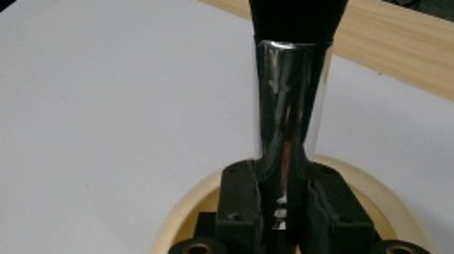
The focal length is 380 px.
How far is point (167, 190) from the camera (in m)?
0.26
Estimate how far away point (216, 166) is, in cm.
25.6
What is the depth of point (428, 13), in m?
1.24
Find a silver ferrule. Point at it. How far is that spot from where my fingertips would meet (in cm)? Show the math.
Where the fingertips would meet: pixel (269, 192), depth ~ 11.2 cm
Silver ferrule: pixel (293, 63), depth ~ 7.7 cm
Forward = object depth - fingertip depth = 7.7 - 11.2 = -3.5 cm
Right of the fingertips ~ 0.2 cm
Down from the fingertips ~ -2.9 cm
Straight-line distance = sqrt(forward**2 + right**2 + down**2) = sqrt((-3.5)**2 + 0.2**2 + (-2.9)**2) = 4.5 cm
